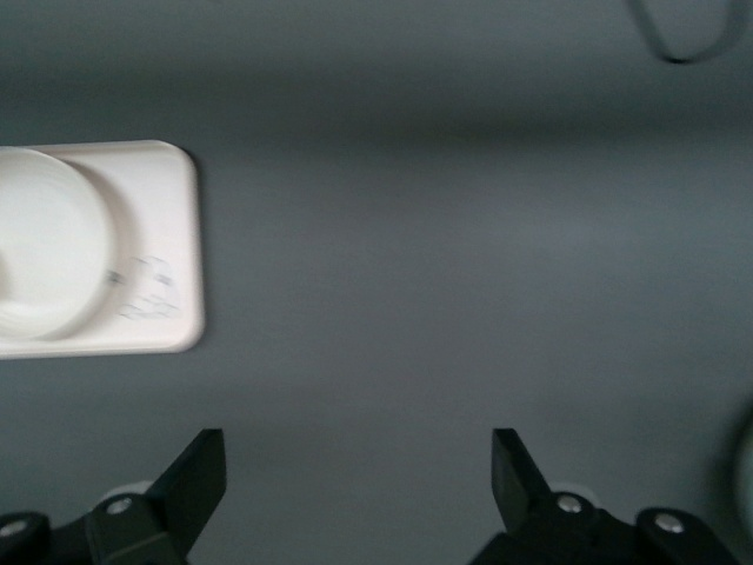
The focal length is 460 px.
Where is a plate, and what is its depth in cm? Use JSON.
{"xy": [48, 260], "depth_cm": 49.0}
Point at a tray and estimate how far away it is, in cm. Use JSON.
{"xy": [165, 236], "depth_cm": 48.9}
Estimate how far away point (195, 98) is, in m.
0.489
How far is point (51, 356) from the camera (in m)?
0.496
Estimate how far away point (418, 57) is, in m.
0.486
